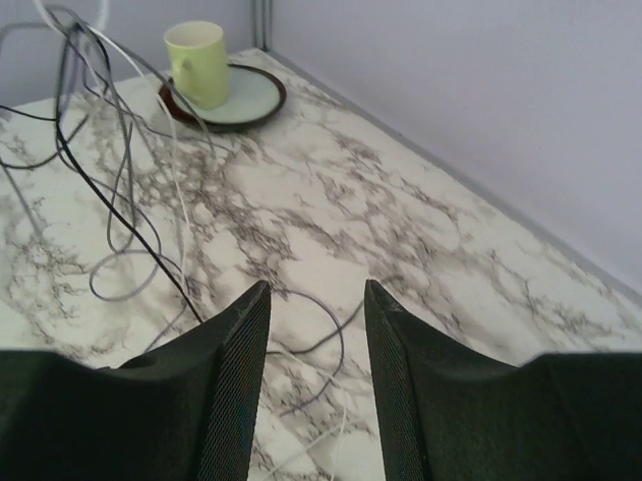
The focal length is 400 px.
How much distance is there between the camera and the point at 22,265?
1.394 feet

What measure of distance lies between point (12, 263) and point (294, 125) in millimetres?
420

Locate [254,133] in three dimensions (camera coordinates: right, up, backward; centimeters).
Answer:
(-10.3, 16.6, -62.3)

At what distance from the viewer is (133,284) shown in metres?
0.419

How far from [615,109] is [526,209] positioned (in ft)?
0.539

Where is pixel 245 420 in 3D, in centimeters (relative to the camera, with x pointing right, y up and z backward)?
(-1.8, -4.4, -9.7)

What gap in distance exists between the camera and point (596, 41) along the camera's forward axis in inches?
16.59

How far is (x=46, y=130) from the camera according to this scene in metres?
0.588

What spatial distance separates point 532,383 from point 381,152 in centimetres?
60.2

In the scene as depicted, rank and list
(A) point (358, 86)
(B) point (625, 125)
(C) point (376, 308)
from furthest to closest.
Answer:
(A) point (358, 86) → (B) point (625, 125) → (C) point (376, 308)

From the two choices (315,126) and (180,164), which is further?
(315,126)

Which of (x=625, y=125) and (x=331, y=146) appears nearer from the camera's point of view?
(x=625, y=125)

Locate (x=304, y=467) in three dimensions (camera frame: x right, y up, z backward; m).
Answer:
(-0.013, -0.181, -0.316)

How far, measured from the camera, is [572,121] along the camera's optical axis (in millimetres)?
472

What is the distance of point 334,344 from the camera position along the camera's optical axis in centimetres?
39.1

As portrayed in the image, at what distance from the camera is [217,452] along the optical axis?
0.071 meters

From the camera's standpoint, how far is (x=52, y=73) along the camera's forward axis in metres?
0.675

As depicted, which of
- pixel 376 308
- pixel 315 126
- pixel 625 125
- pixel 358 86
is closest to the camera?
pixel 376 308

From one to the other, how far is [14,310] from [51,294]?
0.033 m

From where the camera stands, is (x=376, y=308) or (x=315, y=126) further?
(x=315, y=126)

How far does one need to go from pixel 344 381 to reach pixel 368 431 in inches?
1.87

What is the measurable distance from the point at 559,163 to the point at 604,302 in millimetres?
179

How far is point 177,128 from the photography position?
2.021ft
